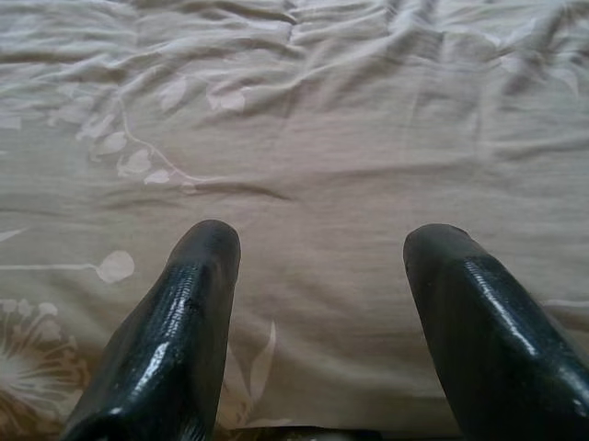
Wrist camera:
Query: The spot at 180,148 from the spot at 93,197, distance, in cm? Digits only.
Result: 6.5
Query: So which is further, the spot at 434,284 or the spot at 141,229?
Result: spot at 141,229
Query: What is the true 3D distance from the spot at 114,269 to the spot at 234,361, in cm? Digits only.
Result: 8.8
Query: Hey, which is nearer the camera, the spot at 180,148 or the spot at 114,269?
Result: spot at 114,269
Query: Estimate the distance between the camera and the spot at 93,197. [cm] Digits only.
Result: 23.8
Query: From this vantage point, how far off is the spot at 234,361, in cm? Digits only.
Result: 20.2
